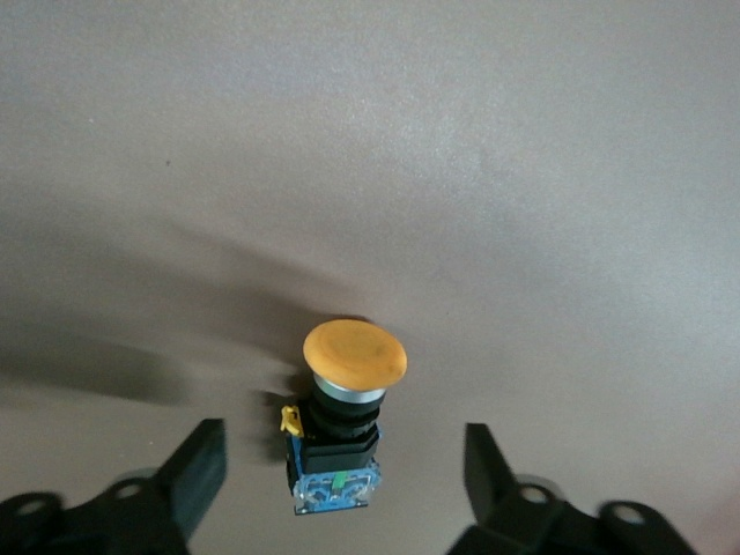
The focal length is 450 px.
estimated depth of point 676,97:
184 mm
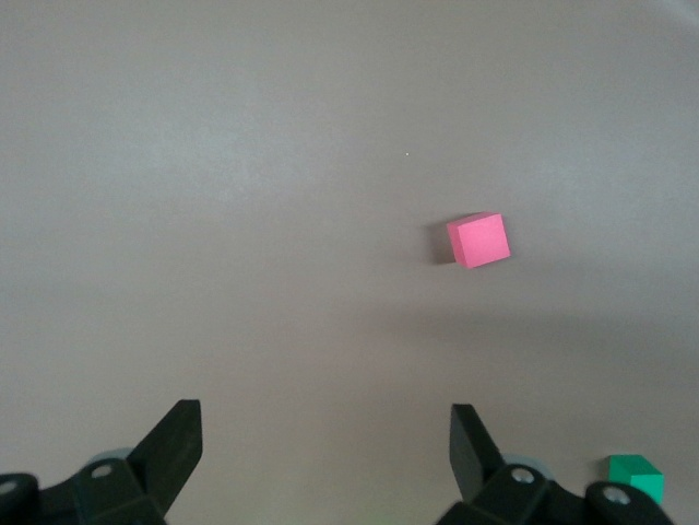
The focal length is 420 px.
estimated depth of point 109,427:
658 mm
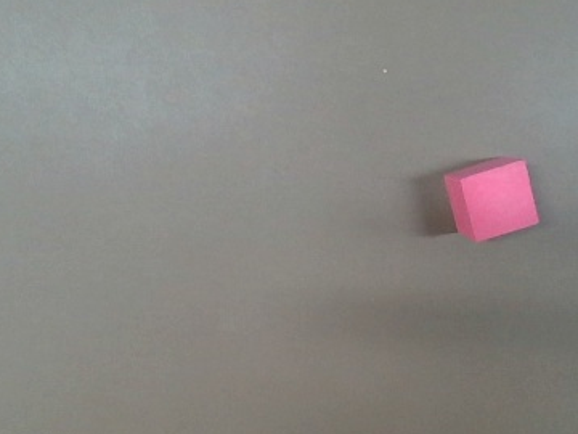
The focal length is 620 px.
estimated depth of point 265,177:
604 mm
